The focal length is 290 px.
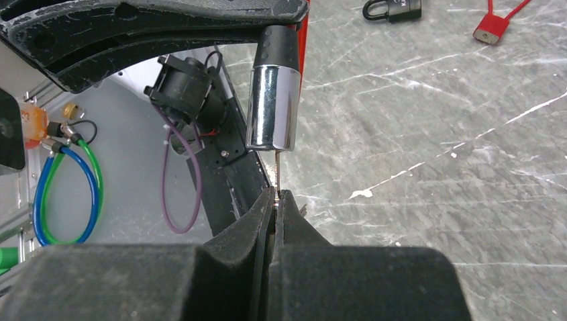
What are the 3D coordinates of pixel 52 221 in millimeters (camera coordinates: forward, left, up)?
(626, 494, -131)

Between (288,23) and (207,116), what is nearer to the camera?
(288,23)

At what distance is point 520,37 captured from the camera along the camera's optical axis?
39.4 centimetres

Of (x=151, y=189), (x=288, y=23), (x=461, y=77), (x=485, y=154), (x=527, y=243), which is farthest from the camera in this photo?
(x=151, y=189)

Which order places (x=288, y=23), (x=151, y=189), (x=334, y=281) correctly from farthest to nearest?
1. (x=151, y=189)
2. (x=288, y=23)
3. (x=334, y=281)

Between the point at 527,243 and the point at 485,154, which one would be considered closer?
the point at 527,243

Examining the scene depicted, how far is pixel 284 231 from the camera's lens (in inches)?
3.52

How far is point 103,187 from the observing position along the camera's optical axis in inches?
23.45

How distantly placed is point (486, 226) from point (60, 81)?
43.7cm

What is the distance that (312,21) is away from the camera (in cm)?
52.0

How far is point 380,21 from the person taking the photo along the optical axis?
1.553 ft

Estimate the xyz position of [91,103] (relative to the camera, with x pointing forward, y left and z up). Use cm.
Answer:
(67.4, 44.3, 13.3)

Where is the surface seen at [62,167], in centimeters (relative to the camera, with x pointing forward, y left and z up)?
(65.1, 49.2, -1.6)

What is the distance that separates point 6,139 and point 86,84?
0.142ft

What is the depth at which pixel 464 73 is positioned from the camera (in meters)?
0.408

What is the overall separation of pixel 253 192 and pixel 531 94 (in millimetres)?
415

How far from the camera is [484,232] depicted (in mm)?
355

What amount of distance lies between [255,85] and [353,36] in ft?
1.343

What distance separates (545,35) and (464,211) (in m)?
0.266

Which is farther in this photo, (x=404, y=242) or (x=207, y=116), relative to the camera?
(x=207, y=116)

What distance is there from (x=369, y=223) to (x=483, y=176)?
0.159 m

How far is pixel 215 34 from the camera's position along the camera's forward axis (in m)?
0.146

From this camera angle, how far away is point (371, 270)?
0.032 m
